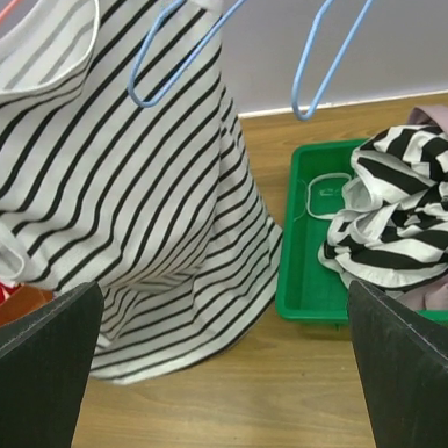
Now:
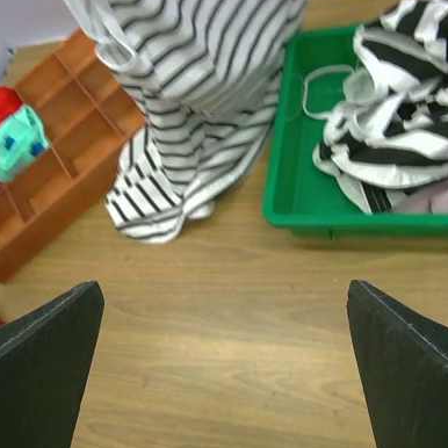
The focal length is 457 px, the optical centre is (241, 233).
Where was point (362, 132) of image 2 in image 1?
[362, 237]
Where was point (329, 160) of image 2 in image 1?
[333, 259]
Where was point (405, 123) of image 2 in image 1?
[398, 229]
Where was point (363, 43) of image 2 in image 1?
[359, 161]
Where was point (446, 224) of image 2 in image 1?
[439, 320]
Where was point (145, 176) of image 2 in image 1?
hidden
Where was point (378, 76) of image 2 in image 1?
[374, 190]
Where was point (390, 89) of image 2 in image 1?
[384, 202]
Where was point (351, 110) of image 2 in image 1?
[351, 216]
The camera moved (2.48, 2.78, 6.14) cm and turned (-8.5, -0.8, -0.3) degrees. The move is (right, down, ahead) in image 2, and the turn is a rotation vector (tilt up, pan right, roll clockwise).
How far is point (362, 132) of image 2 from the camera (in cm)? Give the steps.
In image 1: (362, 237)
Lens distortion: small
With the camera's turn undone = (362, 237) rotated by (8.5, 0.8, 0.3) degrees = (370, 169)
Shift in y = 169 - 132 = 37 px
Pixels from centre = 169 - 233 = -64 px
Depth = (focal length × move down - pixels from centre × move ahead) / shift = (457 × 2.78 - (-64) × 6.14) / 37 = (1270.46 - (-392.96)) / 37 = 1663.42 / 37 = 45.0 cm
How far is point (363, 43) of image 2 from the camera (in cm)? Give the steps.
In image 1: (359, 161)
Lens distortion: small
With the camera's turn undone = (359, 161) rotated by (8.5, 0.8, 0.3) degrees = (371, 90)
Shift in y = 90 - 43 = 47 px
Pixels from centre = 90 - 233 = -143 px
Depth = (focal length × move down - pixels from centre × move ahead) / shift = (457 × 2.78 - (-143) × 6.14) / 47 = (1270.46 - (-878.02)) / 47 = 2148.48 / 47 = 45.7 cm
